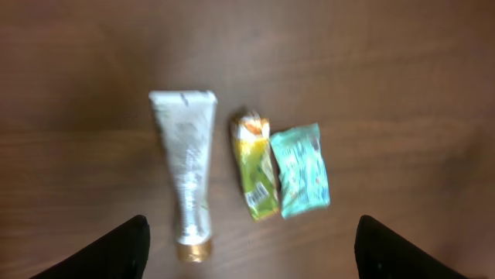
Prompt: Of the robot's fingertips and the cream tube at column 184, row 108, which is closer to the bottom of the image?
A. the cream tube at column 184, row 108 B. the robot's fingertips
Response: B

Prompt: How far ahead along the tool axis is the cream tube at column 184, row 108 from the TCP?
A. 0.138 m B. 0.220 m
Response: B

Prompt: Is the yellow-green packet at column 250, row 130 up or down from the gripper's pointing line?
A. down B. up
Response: A

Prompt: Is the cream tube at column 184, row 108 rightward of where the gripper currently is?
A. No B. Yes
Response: A

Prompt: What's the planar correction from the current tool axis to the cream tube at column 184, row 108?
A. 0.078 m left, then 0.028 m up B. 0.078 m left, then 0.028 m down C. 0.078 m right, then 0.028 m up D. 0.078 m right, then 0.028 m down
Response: B

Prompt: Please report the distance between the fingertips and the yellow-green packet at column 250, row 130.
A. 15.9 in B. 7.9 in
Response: B

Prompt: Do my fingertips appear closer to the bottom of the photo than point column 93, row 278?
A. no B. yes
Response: A

